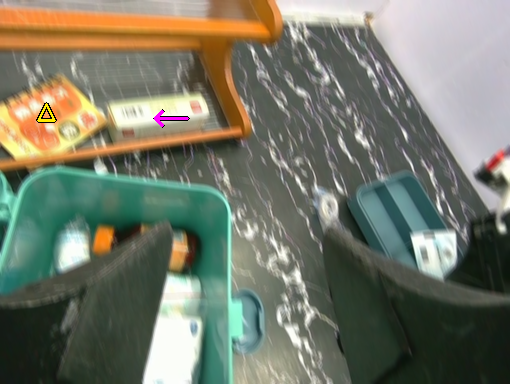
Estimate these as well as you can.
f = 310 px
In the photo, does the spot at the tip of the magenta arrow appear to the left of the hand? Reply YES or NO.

YES.

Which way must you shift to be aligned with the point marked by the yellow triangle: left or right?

Left.

